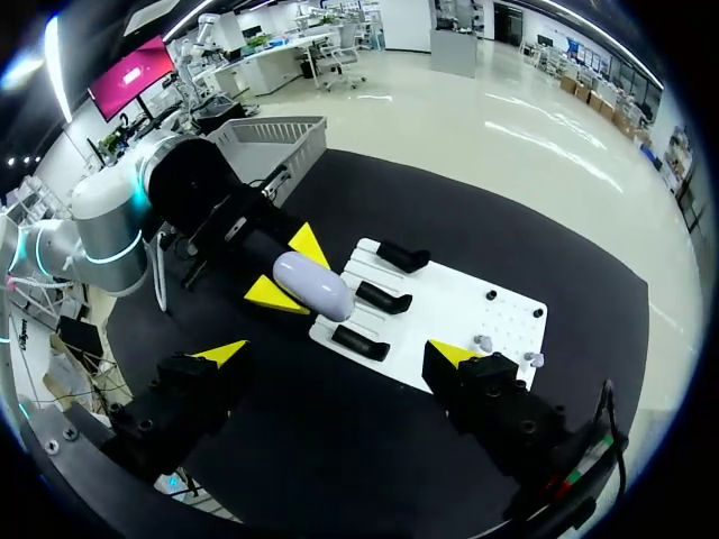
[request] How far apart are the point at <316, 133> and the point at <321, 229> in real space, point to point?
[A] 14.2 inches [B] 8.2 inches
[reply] [B]
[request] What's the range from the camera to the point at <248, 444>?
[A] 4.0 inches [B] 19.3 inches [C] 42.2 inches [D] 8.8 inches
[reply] [D]
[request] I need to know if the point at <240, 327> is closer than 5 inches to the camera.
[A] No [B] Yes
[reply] [A]
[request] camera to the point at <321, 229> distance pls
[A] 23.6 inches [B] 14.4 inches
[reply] [B]
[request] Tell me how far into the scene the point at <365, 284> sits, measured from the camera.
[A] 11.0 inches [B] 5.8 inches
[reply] [A]
